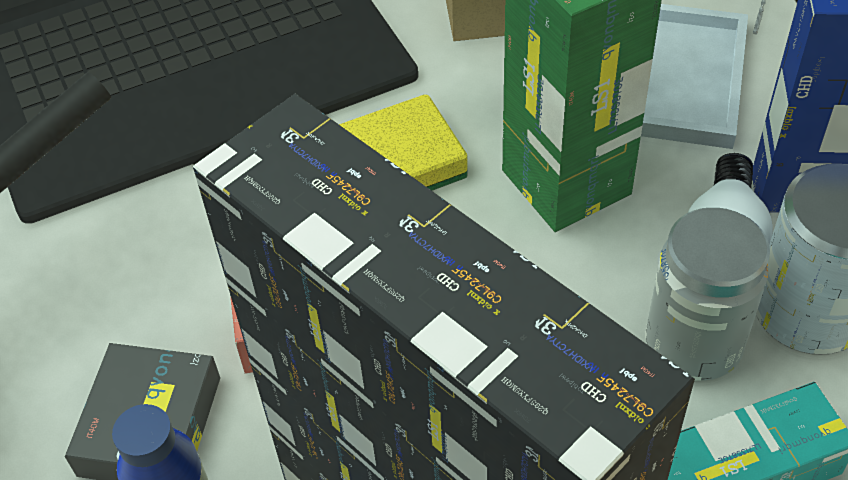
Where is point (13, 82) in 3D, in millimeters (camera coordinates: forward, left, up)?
(931, 325, 125)

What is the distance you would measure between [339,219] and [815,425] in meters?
0.368

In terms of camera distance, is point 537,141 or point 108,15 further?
point 108,15

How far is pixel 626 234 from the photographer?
32.68 inches

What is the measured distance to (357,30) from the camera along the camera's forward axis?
954mm

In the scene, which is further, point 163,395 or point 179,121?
point 179,121

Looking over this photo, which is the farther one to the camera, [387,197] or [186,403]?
[186,403]

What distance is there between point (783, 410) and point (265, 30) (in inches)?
20.02

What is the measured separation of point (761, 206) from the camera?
0.776 m

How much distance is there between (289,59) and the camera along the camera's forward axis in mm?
936

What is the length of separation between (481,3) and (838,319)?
1.233 ft

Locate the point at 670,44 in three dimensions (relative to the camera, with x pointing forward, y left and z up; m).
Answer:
(0.942, -0.197, 0.156)

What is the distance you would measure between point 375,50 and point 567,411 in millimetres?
584

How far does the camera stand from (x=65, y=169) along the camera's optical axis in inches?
34.38

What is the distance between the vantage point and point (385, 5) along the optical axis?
990 millimetres

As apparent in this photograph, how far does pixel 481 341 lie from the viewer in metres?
0.419

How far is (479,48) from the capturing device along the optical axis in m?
0.953
